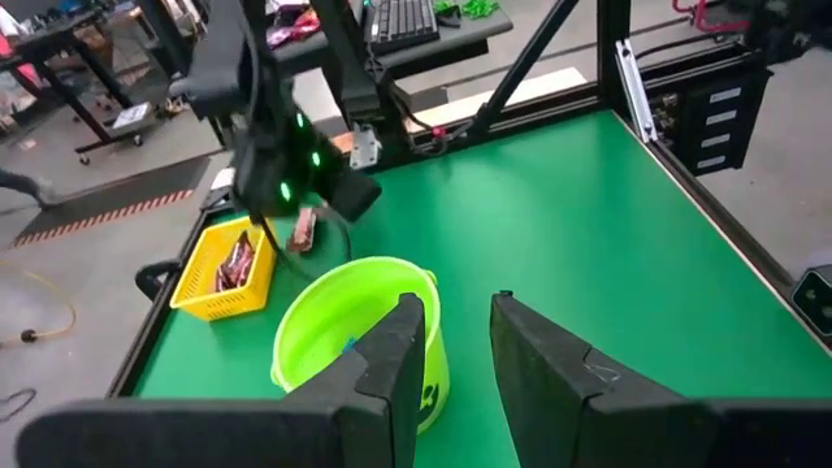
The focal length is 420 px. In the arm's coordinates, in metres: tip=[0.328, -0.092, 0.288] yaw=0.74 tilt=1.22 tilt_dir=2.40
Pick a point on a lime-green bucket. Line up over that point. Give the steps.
Lime-green bucket: at (351, 297)
Going straight down, the gripper lands: below the picture
Error right in the picture ≈ -0.133 m
Error up in the picture ≈ 0.213 m
Picture right, in the arm's axes = (cos(yaw), sin(yaw)) = (cos(0.74), sin(0.74)) = (0.738, 0.674)
Picture up, in the arm's axes = (-sin(yaw), cos(yaw)) = (-0.674, 0.738)
Move = error right × picture right + error up × picture up = -0.133 × (0.738, 0.674) + 0.213 × (-0.674, 0.738) = (-0.242, 0.068) m
Goal = tip + move = (0.328, -0.092) + (-0.242, 0.068) = (0.086, -0.024) m
Length of the move = √((-0.242)² + 0.068²) = 0.251 m
Lined up before the move (within 0.02 m)? 0.251 ≥ 0.02, so no
